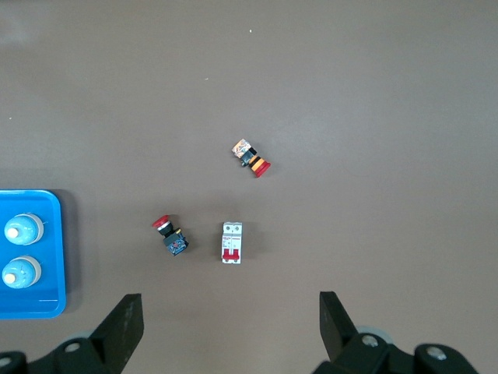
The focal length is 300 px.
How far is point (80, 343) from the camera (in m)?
0.105
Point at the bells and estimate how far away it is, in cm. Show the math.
Pixel: (22, 228)
Edges: (23, 214), (23, 245)
Apparent size = 245 − 214 = 31 px
Real size ≈ 6.0 cm
Depth = focal length × real size / apparent size = 300 × 6.0 / 31 = 58.1 cm
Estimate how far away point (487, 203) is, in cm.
62.1
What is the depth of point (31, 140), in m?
0.604
